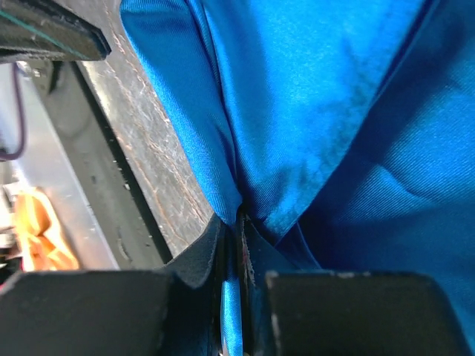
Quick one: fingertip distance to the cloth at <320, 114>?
7.1 cm.
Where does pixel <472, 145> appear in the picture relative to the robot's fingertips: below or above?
Above.
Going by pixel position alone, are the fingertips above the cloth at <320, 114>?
No.
